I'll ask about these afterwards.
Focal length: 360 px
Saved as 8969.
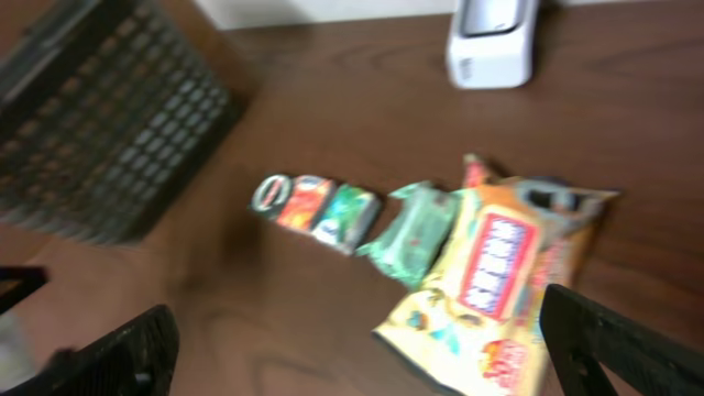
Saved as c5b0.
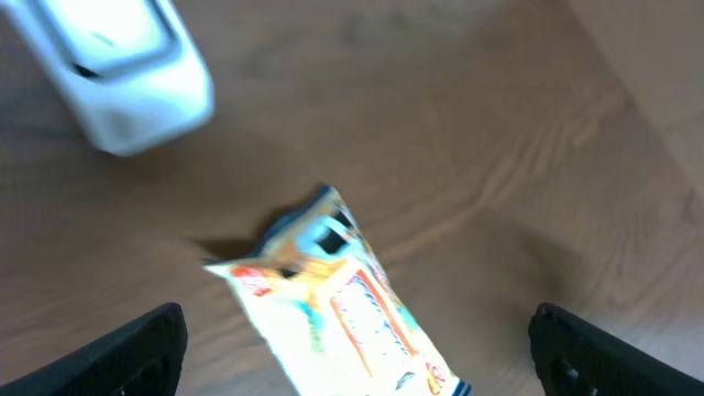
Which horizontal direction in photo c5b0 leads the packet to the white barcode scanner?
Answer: Left
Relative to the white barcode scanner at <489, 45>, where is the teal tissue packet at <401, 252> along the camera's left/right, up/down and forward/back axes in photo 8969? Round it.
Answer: 0.11 meters left, 0.22 meters down, 0.05 meters back
